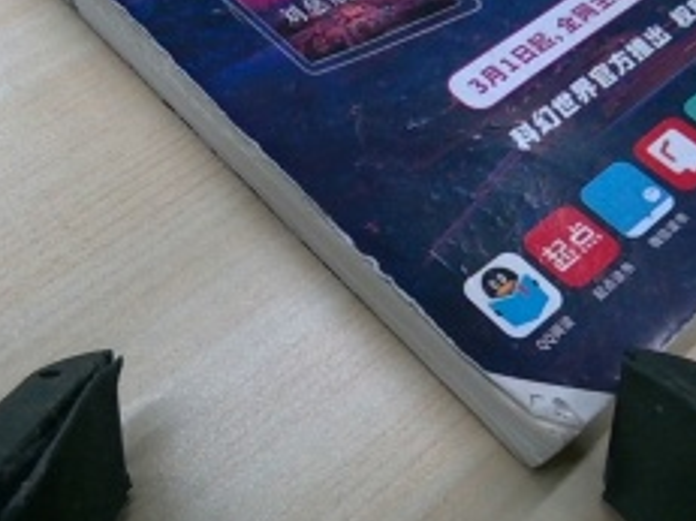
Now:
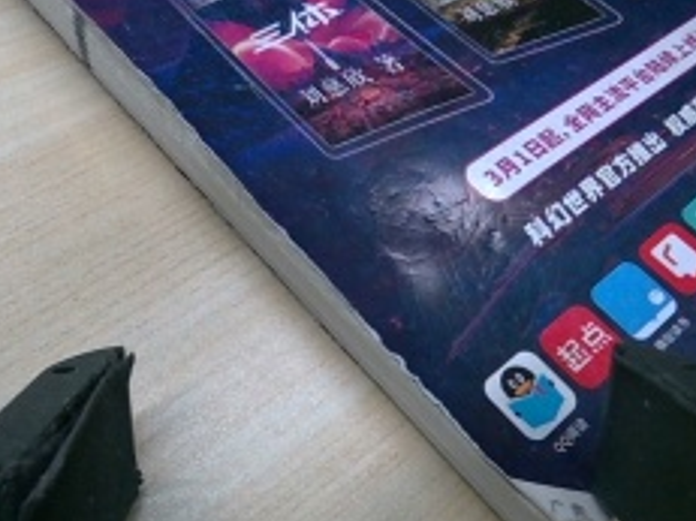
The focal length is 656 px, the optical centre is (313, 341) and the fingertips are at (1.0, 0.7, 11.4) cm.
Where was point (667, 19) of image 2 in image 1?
out of view
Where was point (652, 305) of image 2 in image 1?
[647, 203]
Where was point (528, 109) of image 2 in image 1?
[519, 15]
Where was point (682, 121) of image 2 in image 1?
[690, 12]
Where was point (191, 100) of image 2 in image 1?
[168, 27]
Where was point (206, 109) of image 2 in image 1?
[183, 35]
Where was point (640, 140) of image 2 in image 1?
[641, 34]
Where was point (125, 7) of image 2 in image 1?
out of view
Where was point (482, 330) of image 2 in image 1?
[463, 233]
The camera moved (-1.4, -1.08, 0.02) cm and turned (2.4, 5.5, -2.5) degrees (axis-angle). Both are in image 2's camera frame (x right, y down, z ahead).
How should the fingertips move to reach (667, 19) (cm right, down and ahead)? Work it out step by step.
Same point in image 1: out of view, so can't triangulate
Depth ≈ 15.8 cm
Right of the camera = (x - centre x) × depth / focal length = (667 - 313) × 15.8 / 656 = 8.5 cm
Down from the camera = (y - centre y) × depth / focal length = (19 - 341) × 15.8 / 656 = -7.8 cm
Offset = (right, down, depth) - fingertips = (8.5, -7.8, 15.8) - (1.0, 0.7, 11.4) = (7.5, -8.5, 4.4) cm
Would the fingertips close on that exact spot? no
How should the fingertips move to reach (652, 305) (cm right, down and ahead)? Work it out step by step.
Same point in image 1: (647, 203)
Lens distortion: small
Corrected for the turn = (647, 203) rotated by (-2.4, -5.5, 2.5) degrees = (574, 249)
Shift in x = 574 - 652 = -78 px
Pixels from centre = 574 - 313 = 261 px
Depth = (focal length × move right - pixels from centre × move ahead) / shift = (656 × (-1.4) - 261 × 0.02) / (-78) = (-918.4 - 5.22) / (-78) = -923.62 / (-78) = 11.8 cm
Right of the camera = (x - centre x) × depth / focal length = (652 - 313) × 11.8 / 656 = 6.1 cm
Down from the camera = (y - centre y) × depth / focal length = (305 - 341) × 11.8 / 656 = -0.6 cm
Offset = (right, down, depth) - fingertips = (6.1, -0.6, 11.8) - (1.0, 0.7, 11.4) = (5.1, -1.3, 0.4) cm
Would the fingertips close on that exact spot? no
